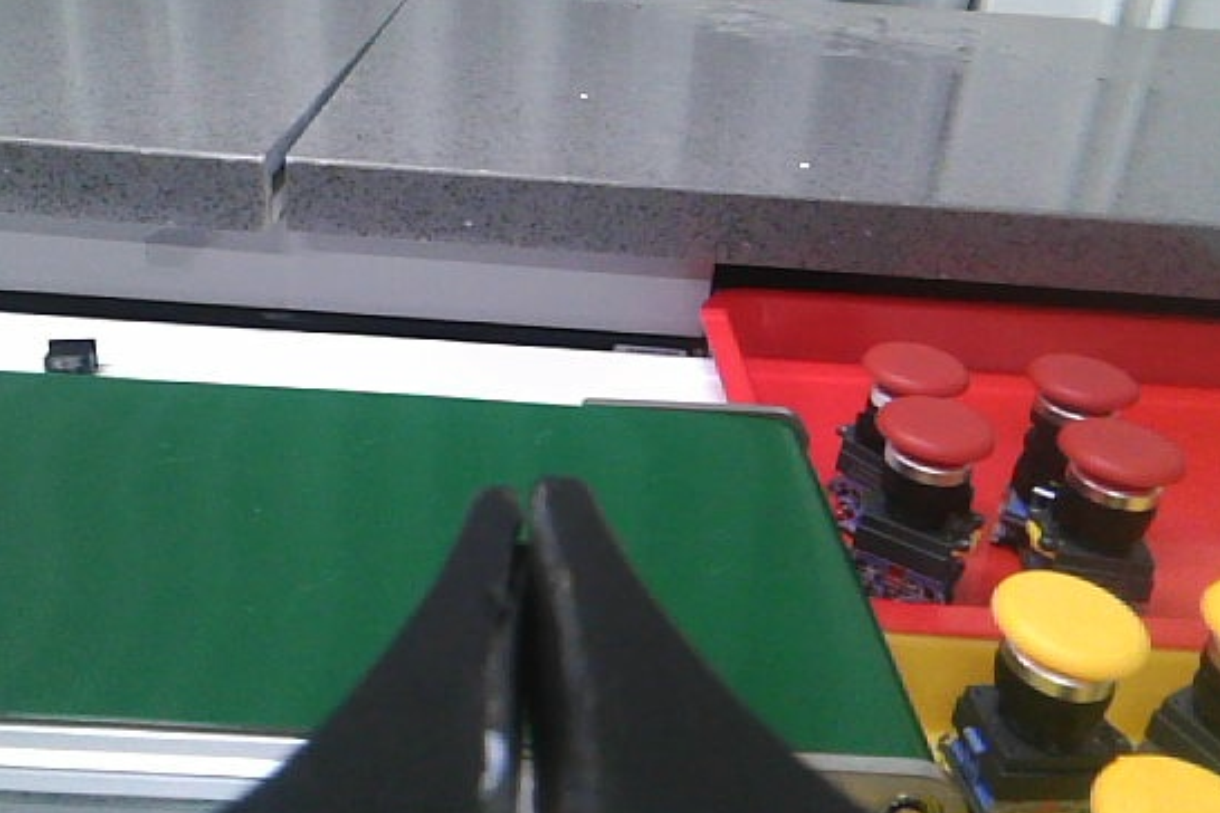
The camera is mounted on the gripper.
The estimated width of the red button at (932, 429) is 1.4 inches.
